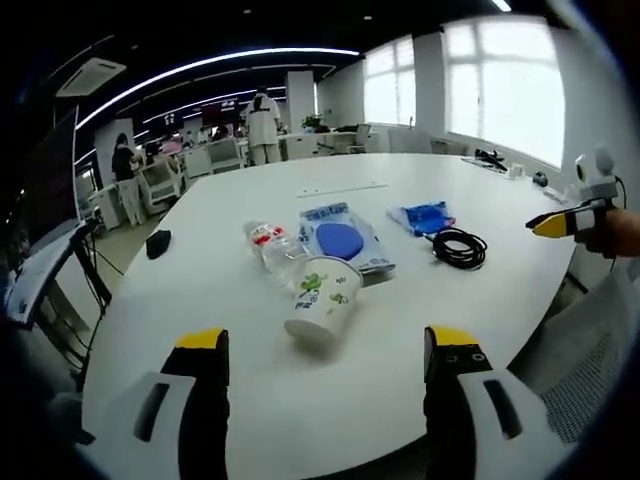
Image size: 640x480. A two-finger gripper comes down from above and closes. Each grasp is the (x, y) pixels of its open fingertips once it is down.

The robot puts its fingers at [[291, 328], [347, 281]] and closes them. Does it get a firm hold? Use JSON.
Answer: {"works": false, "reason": "too_narrow"}

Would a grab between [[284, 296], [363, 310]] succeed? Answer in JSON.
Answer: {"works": true}

